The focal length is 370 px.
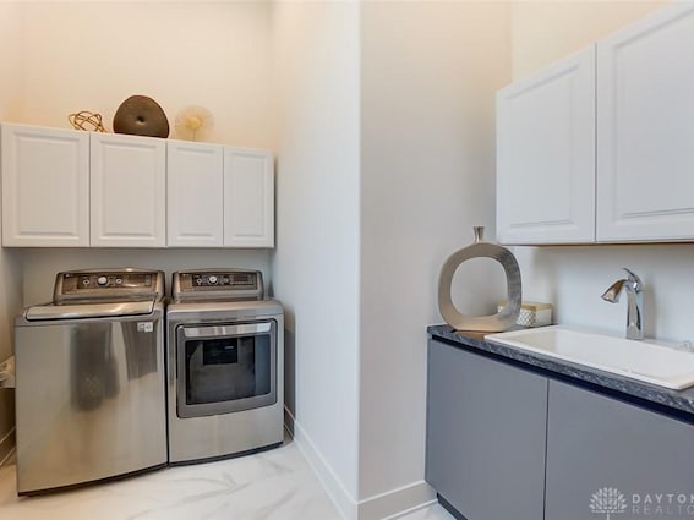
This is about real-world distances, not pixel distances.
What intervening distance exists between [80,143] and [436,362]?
2.45m

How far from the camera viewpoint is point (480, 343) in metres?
1.47

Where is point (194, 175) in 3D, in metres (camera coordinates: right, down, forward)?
(-1.07, -0.59, 2.53)

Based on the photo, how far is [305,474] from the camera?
6.50 feet

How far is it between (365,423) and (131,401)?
128 centimetres

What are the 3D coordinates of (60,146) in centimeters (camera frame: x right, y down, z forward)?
(-176, -70, 218)

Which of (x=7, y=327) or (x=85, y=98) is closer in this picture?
(x=7, y=327)

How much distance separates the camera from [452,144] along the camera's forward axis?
1.81 meters

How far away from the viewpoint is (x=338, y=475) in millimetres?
1735

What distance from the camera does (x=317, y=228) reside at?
199 centimetres

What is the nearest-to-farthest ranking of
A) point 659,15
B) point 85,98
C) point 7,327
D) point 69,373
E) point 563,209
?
point 659,15
point 563,209
point 69,373
point 7,327
point 85,98

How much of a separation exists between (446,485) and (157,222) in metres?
2.28

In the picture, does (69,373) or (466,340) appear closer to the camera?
(466,340)

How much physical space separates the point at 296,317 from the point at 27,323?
1385mm

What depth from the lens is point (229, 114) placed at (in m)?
2.96

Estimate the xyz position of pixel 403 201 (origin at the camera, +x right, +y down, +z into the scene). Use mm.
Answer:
(252, -266, 1667)

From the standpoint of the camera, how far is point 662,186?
47.3 inches

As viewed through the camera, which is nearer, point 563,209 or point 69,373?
point 563,209

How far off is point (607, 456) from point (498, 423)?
38cm

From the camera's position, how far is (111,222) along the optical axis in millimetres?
2329

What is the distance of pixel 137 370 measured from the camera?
1.94 m

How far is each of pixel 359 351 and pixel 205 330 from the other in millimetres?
1029

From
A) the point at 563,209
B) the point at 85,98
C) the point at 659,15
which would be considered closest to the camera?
the point at 659,15
